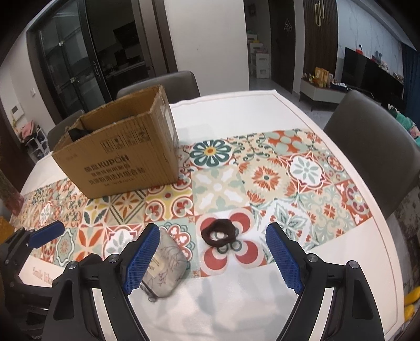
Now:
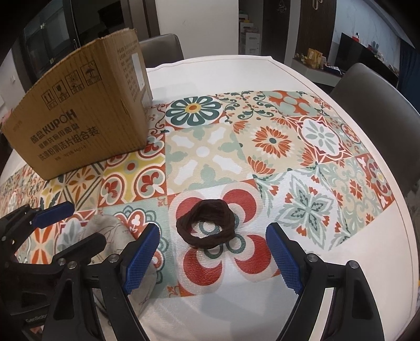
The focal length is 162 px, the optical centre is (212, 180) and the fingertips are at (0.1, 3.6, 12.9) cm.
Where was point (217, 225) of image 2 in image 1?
[225, 234]
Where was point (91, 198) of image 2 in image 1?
[137, 216]
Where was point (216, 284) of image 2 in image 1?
[223, 269]
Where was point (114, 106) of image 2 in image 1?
[158, 156]
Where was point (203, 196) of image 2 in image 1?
[217, 216]
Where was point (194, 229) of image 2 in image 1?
[211, 236]
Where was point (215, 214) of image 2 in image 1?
[224, 227]
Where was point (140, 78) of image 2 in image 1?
[171, 129]
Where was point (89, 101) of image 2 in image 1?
[140, 152]
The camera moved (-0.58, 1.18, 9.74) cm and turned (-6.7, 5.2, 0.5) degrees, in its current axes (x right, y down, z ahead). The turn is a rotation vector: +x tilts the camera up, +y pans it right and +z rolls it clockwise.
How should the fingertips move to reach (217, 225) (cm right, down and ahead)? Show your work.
Match in image 1: (225, 234)
Lens distortion: too large to triangulate
Estimated depth ≈ 14.1 cm
Right of the camera = (x − centre x) × depth / focal length = (217 − 212) × 14.1 / 162 = 0.4 cm
Down from the camera = (y − centre y) × depth / focal length = (225 − 180) × 14.1 / 162 = 3.9 cm
Offset = (right, down, depth) − fingertips = (0.4, 3.9, 14.1) − (0.1, 3.6, 12.9) = (0.3, 0.3, 1.2) cm
Would closing now pinch that exact spot? maybe
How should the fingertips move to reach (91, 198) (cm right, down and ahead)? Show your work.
Match in image 1: (137, 216)
Lens distortion: too large to triangulate
Estimated depth ≈ 16.1 cm
Right of the camera ≈ -15.3 cm
Down from the camera ≈ 2.3 cm
Offset = (right, down, depth) − fingertips = (-15.3, 2.3, 16.1) − (0.1, 3.6, 12.9) = (-15.4, -1.3, 3.2) cm
Would closing now pinch that exact spot? no
